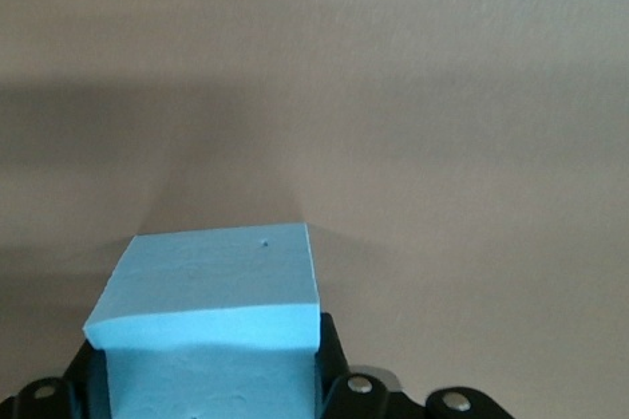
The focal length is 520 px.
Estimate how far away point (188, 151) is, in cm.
17.6
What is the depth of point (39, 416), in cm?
10.3
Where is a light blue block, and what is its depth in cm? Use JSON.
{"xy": [206, 316], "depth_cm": 12.7}
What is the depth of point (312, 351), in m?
0.127
